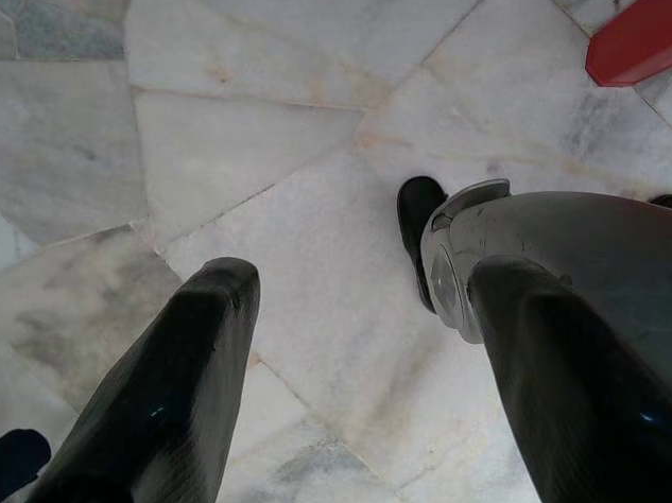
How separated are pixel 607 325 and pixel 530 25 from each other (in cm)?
62.1

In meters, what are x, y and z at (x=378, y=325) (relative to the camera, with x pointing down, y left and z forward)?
(0.110, -0.063, 0.635)

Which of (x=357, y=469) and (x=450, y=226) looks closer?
(x=450, y=226)

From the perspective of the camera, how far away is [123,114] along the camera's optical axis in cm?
62.9

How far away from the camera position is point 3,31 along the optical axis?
2.074 ft

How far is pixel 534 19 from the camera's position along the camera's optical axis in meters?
0.559

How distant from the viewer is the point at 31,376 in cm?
71.0

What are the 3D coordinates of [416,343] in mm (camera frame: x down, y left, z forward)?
(136, -120, 633)

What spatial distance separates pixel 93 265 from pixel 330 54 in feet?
1.572

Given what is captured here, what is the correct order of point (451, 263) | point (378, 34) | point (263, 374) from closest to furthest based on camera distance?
point (451, 263)
point (378, 34)
point (263, 374)

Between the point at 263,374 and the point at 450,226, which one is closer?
the point at 450,226

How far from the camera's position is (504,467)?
0.646m

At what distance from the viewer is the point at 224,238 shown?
0.640m

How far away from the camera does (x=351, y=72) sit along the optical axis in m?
0.590

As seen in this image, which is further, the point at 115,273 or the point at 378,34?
the point at 115,273

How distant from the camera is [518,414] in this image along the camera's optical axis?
7.8cm

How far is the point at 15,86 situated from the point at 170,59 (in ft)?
0.811

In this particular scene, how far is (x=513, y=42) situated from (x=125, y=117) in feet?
1.823

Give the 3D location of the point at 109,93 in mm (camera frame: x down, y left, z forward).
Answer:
(-232, 332, 627)

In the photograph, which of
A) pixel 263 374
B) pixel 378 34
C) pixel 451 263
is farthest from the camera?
pixel 263 374

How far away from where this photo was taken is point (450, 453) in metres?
0.651

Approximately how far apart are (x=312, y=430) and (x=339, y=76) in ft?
1.734

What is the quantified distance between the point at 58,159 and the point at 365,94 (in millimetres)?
473
